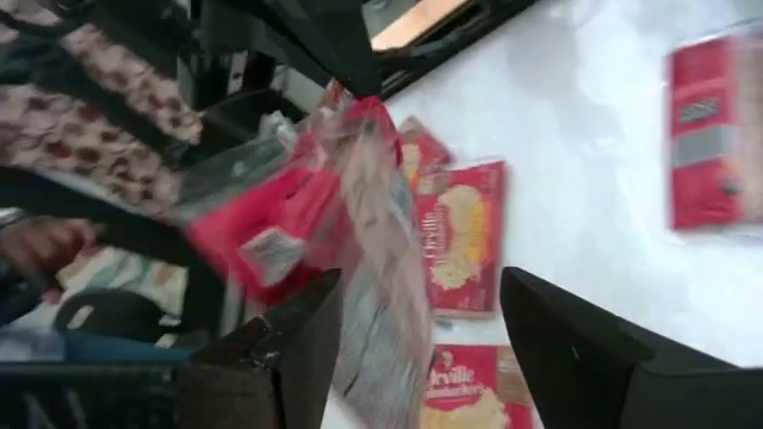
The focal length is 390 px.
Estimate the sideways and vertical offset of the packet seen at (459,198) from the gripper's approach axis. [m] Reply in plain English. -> The alignment correction needed for the packet seen at (459,198) in the gripper frame is 0.071 m right and 0.072 m down.
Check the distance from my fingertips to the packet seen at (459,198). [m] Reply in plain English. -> The gap from the gripper tips to the packet seen at (459,198) is around 0.318 m.
